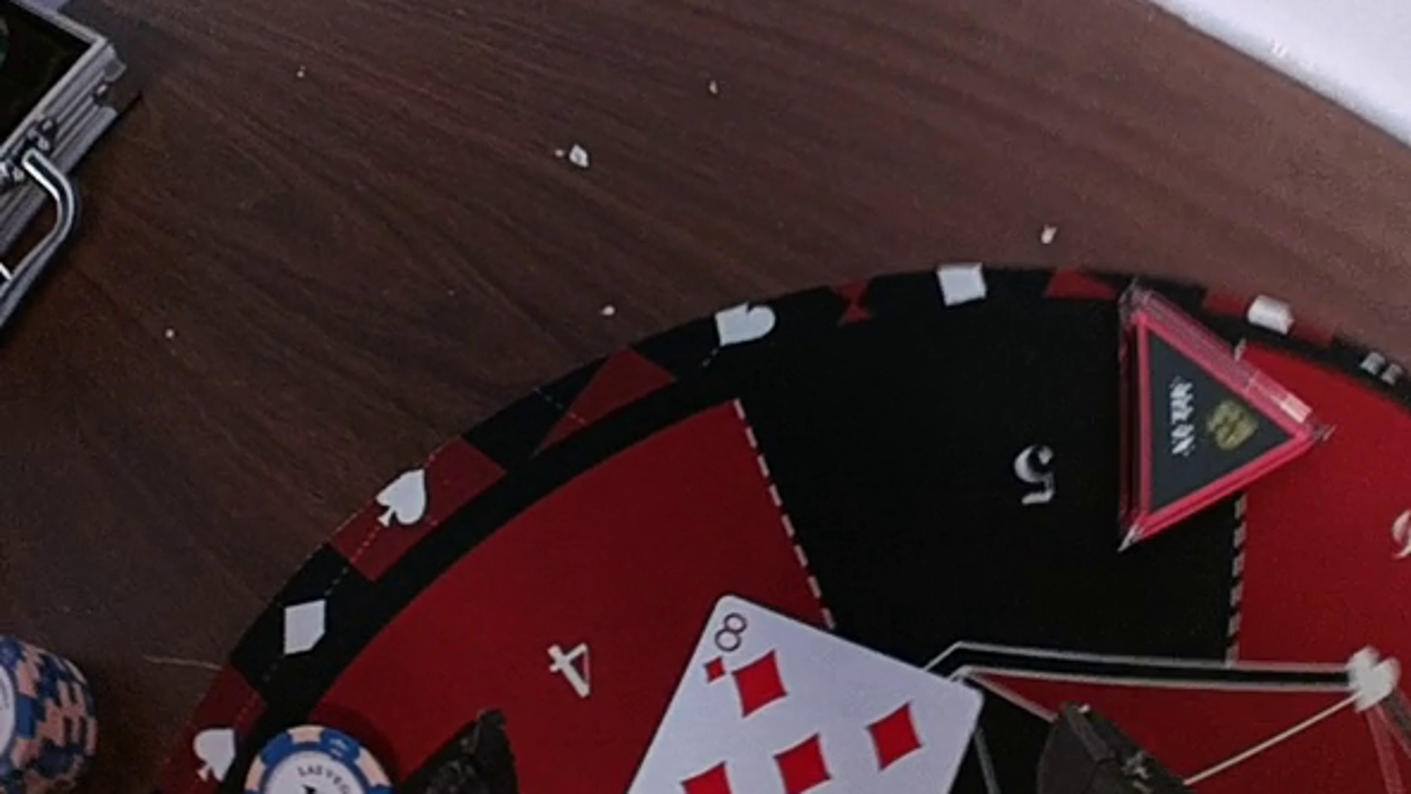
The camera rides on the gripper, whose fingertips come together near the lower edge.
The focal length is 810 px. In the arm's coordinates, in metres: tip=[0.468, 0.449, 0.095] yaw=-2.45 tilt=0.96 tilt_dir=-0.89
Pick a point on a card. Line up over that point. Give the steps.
Card: pixel (802, 757)
Spot straight below the gripper: (781, 768)
Error right in the image ≈ 0.004 m
Error up in the image ≈ 0.003 m
Image right, in the arm's axes = (cos(yaw), sin(yaw)) = (cos(-2.45), sin(-2.45)) = (-0.770, -0.638)
Image up, in the arm's axes = (-sin(yaw), cos(yaw)) = (0.638, -0.770)
Move = error right × image right + error up × image up = 0.004 × (-0.770, -0.638) + 0.003 × (0.638, -0.770) = (-0.001, -0.005) m
Target = tip + move = (0.468, 0.449) + (-0.001, -0.005) = (0.467, 0.444) m
Length of the move = √((-0.001)² + (-0.005)²) = 0.005 m
Lined up already (within 0.02 m)? 0.005 < 0.02, so yes
